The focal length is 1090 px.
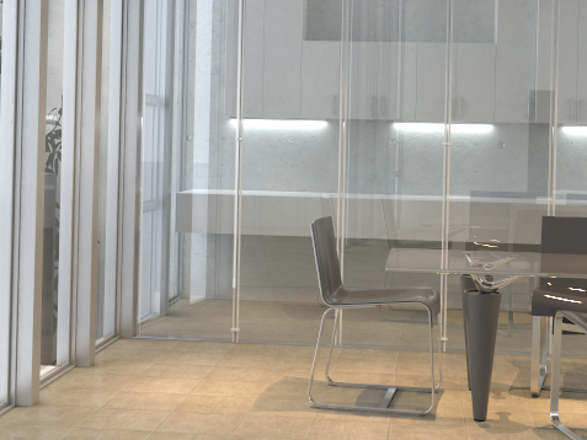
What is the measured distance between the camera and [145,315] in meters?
7.26

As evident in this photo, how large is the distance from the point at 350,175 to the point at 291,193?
40 cm

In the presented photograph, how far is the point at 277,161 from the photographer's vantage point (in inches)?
277

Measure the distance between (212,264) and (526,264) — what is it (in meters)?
2.39

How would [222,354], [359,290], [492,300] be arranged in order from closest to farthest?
[492,300] < [359,290] < [222,354]

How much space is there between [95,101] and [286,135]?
136 cm

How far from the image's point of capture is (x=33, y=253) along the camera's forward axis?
537 cm

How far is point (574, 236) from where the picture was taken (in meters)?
6.30

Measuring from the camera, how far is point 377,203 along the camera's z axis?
23.0 ft

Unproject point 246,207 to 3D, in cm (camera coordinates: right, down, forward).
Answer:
(-30, -9, 708)

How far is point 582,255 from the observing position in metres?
5.96

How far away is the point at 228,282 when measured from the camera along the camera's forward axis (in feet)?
23.4

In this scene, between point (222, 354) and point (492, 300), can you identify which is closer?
point (492, 300)

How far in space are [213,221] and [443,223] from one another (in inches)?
58.4

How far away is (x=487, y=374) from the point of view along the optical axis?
209 inches

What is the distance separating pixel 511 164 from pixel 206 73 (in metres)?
2.04

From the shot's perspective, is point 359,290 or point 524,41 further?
point 524,41

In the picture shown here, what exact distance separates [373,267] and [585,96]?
67.7 inches

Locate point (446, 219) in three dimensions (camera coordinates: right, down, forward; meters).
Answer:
(0.97, -0.01, 6.92)

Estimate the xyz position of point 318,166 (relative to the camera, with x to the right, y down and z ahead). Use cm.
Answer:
(16, -35, 704)

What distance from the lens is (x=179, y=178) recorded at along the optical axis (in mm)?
7144

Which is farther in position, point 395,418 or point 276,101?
point 276,101

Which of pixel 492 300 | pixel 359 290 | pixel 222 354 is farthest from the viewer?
pixel 222 354
